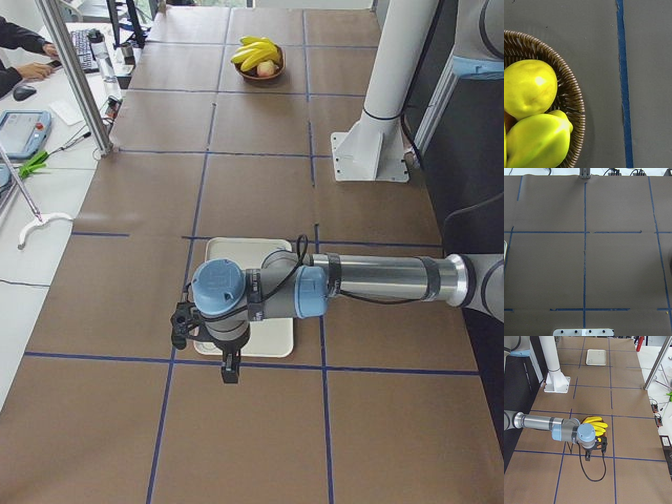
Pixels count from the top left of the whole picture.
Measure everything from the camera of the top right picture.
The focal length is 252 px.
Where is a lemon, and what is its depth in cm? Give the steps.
Position in the image: (526, 88)
Edge pixels: (519, 61), (535, 114)
Span in the image = sqrt((535 - 519)^2 + (114 - 61)^2) = 55 px
Actual span: about 6.8 cm
Distance from the camera = focal length * actual span / span in the image = 252 * 6.8 / 55 = 31.2 cm
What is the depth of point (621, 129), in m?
0.353
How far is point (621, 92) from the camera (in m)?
0.355
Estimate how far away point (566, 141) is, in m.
0.296
